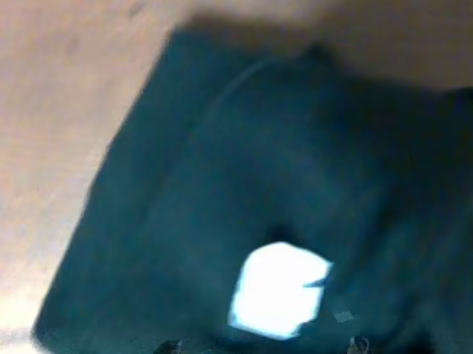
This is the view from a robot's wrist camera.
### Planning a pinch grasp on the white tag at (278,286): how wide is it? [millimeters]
~33 mm

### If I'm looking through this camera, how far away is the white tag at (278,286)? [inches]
~7.4 in

